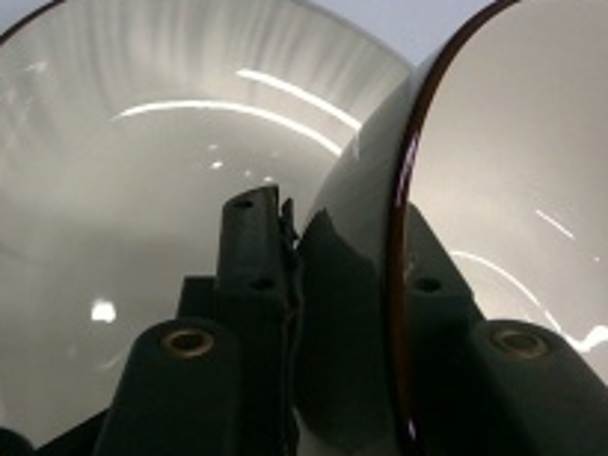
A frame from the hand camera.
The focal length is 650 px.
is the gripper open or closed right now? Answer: it's hard to say for sure, but the fingers look parted, with the edge of a dish between them.
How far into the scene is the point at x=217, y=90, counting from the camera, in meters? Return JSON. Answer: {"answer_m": 0.183}
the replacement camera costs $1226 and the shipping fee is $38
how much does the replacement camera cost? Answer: the replacement camera costs $1226.
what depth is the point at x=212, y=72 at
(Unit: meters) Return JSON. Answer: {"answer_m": 0.181}
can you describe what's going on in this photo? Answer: it's a close-up of two glossy white, rounded dishes with thin brown rims, with bright light streaks reflecting off them. dark gripper parts with brass-coloured ringed holes fill the lower part of the view, and a bit of pale bluish background shows at the top.
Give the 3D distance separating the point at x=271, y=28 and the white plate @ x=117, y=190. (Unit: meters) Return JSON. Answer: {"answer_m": 0.069}
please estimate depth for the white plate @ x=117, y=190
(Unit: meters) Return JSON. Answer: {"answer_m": 0.156}
